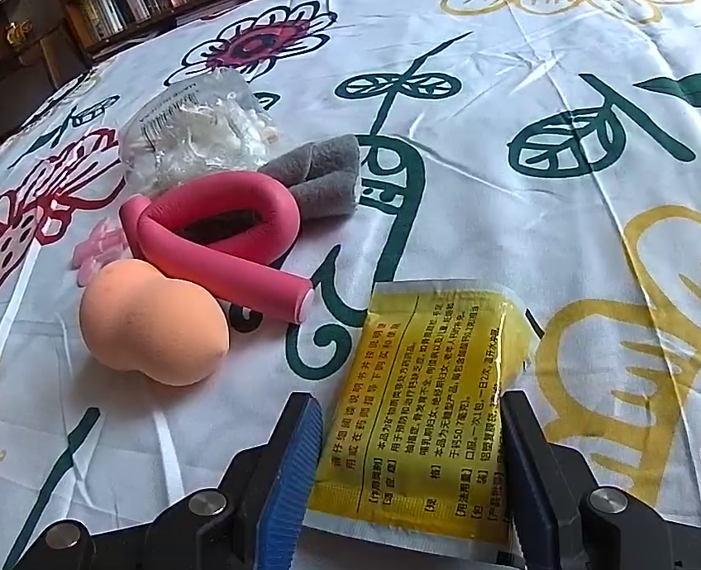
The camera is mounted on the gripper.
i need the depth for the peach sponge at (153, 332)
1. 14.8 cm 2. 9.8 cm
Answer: 1. 14.8 cm
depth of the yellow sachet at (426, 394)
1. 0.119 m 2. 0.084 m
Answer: 1. 0.119 m
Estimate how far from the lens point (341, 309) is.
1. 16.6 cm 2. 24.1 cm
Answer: 1. 16.6 cm
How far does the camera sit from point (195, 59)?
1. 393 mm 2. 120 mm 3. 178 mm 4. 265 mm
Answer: 1. 393 mm
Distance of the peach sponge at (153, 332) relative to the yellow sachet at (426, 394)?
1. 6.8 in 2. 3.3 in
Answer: 2. 3.3 in
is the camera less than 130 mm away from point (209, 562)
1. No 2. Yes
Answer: 2. Yes
